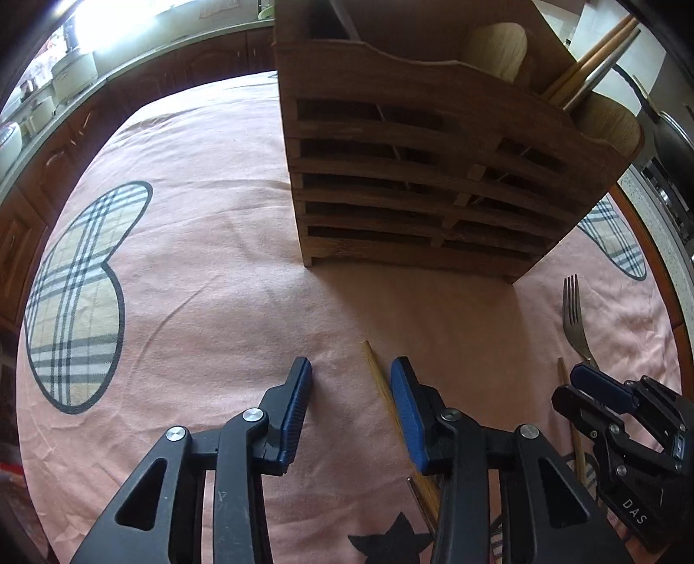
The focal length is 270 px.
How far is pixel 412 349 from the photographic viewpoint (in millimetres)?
132

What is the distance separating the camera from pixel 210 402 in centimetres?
10.9

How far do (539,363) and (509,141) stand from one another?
0.13 m

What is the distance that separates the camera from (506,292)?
0.498ft

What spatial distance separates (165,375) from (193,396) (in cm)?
2.0

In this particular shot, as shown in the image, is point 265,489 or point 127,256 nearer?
point 265,489

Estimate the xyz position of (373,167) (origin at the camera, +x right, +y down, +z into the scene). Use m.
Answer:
(0.008, -0.045, 0.086)

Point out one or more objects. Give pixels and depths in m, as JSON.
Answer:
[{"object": "wooden chopstick", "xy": [379, 382], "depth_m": 0.123}, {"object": "slatted wooden utensil holder", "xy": [425, 174], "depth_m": 0.086}]

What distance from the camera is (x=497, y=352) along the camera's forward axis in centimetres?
13.4

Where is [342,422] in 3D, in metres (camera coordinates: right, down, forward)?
(-0.003, 0.057, 0.113)

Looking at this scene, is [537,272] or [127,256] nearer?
[127,256]

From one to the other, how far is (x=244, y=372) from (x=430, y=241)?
0.11 metres

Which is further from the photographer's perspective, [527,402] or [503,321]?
[503,321]

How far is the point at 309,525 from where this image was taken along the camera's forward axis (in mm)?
89

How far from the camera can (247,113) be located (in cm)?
22.6

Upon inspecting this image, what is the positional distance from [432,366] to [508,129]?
0.11 metres

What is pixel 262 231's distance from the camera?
0.510 feet

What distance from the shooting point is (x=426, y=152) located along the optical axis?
0.254 ft
